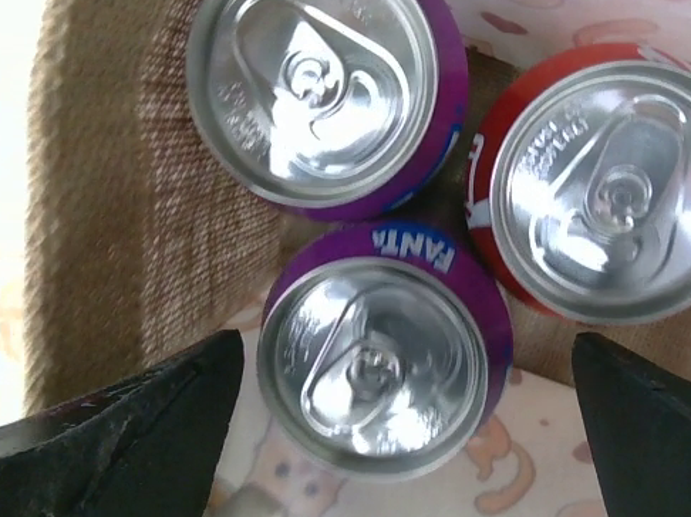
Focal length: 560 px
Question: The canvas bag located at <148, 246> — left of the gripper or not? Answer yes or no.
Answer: Yes.

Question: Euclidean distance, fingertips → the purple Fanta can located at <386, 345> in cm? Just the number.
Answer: 2.8

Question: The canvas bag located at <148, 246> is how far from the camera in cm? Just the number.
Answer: 12.2

